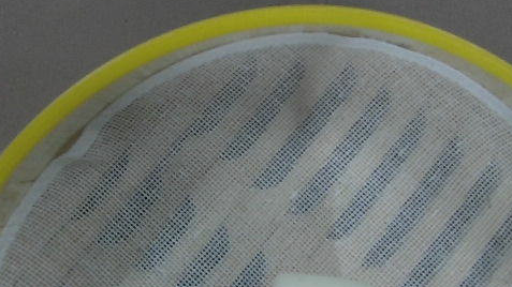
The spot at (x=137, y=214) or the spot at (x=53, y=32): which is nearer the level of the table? the spot at (x=53, y=32)
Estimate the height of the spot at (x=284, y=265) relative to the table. 25 mm
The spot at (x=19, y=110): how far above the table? 0 mm
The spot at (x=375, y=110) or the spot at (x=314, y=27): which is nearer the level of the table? the spot at (x=375, y=110)
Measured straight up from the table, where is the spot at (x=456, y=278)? 24 mm
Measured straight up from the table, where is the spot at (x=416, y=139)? 27 mm
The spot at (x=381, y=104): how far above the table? 29 mm
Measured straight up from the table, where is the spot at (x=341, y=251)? 24 mm
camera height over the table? 205 mm
